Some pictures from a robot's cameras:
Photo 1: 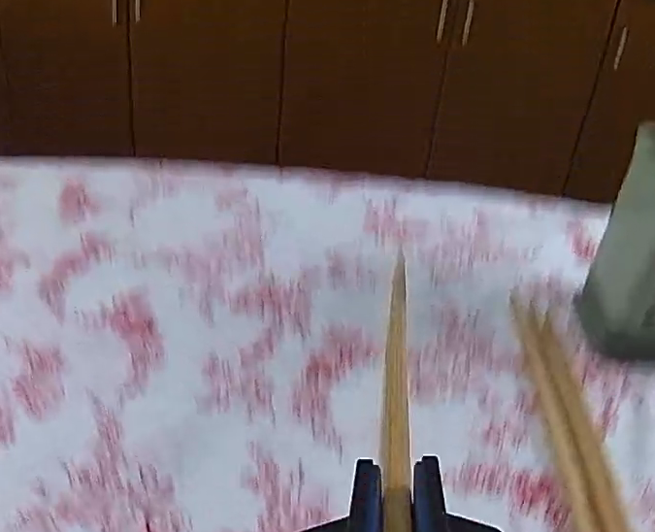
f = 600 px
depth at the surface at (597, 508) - 0.209 metres.
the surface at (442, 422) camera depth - 0.245 metres.
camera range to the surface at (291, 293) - 0.304 metres.
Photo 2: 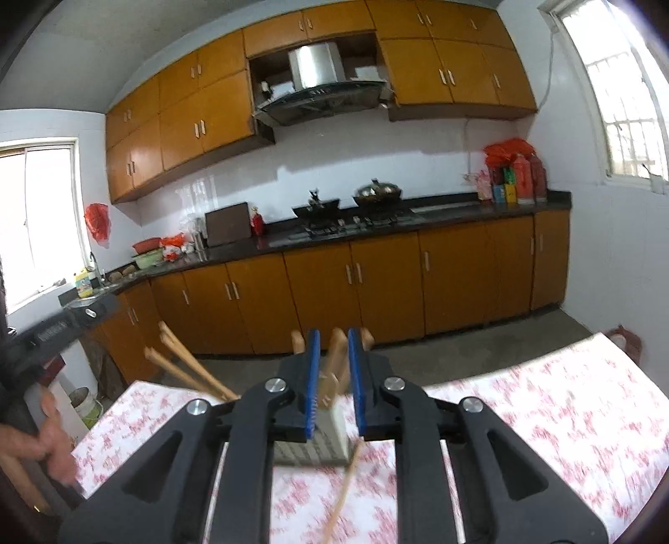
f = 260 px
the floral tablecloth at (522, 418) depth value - 0.278 metres.
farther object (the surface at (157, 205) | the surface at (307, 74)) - The surface at (157, 205).
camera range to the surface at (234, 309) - 1.576 metres.
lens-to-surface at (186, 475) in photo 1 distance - 0.215 metres.
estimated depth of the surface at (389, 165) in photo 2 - 1.753 metres.
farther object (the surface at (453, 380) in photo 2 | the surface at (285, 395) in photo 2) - The surface at (453, 380) in photo 2.
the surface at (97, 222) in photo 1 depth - 0.342 metres.
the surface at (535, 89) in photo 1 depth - 1.365 metres.
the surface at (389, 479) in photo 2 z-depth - 0.259 metres.
